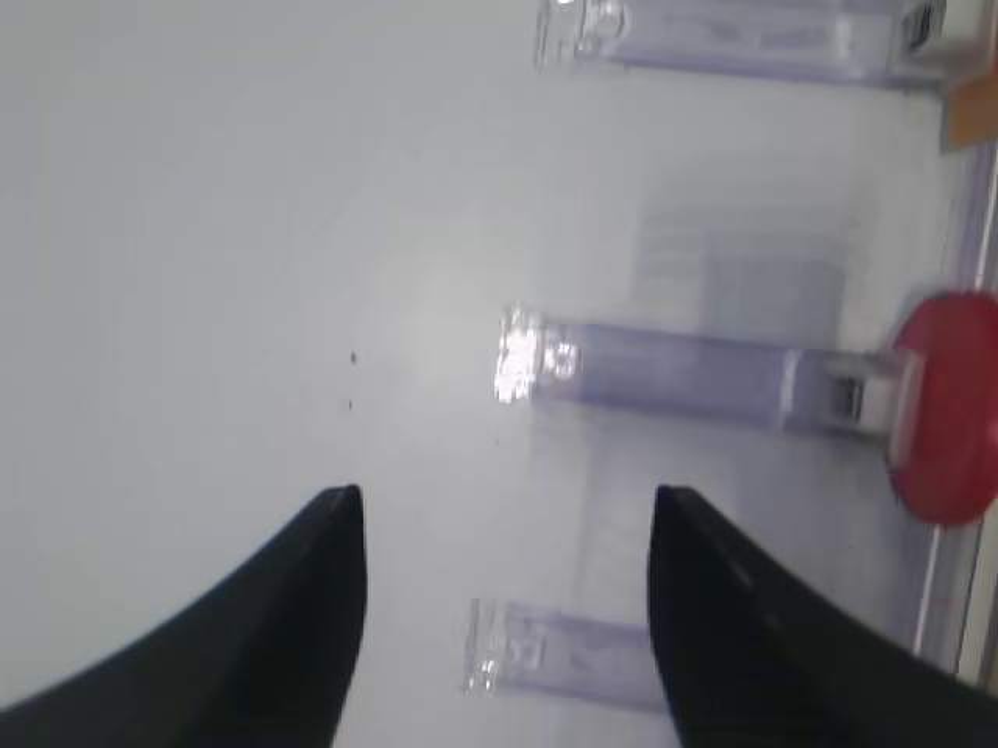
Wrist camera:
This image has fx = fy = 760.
Query: Which way should the end effector shift to line up with the tomato slice, left or right?
A. right
B. left
Result: A
Query: In this picture, how far from the camera is the tomato slice?
A. 112 mm
B. 539 mm
C. 246 mm
Result: C
